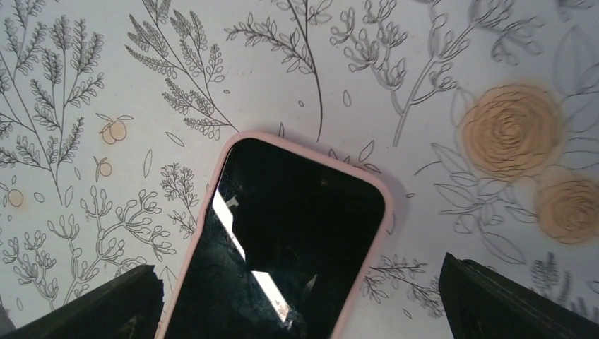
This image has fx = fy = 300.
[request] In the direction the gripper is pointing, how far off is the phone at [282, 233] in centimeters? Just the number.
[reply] 3.1
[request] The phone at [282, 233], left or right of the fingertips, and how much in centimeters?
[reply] 1.0 left
